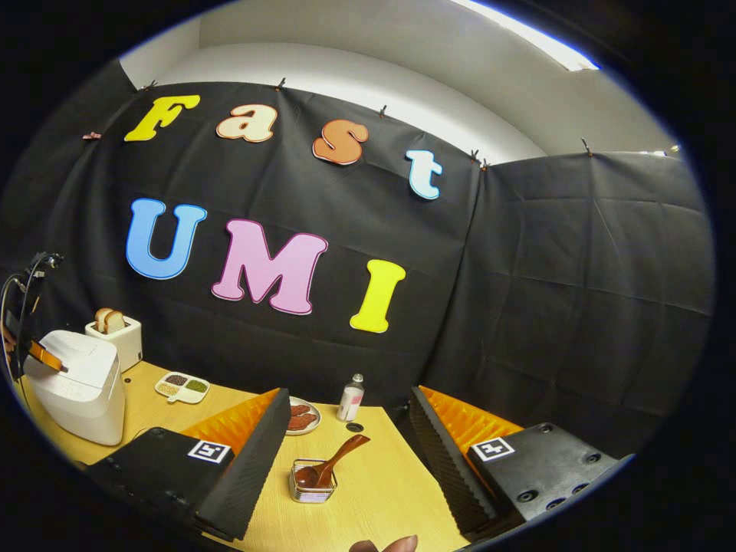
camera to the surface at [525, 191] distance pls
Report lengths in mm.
around 899 millimeters
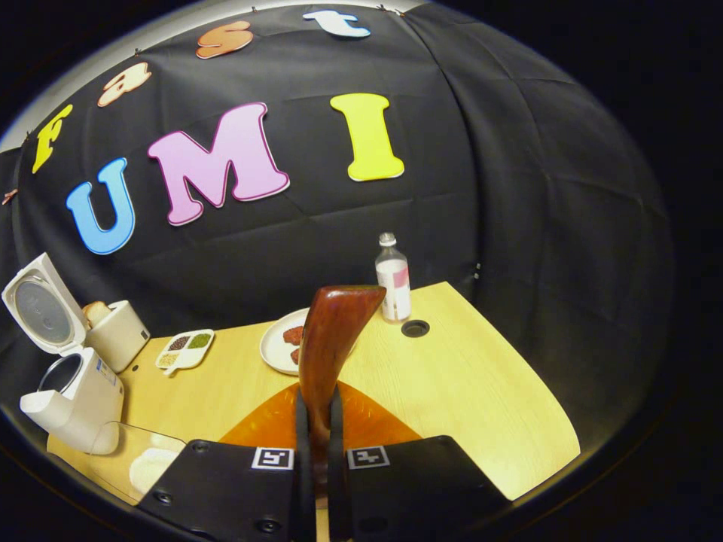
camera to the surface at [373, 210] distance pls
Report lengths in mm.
around 620 millimeters
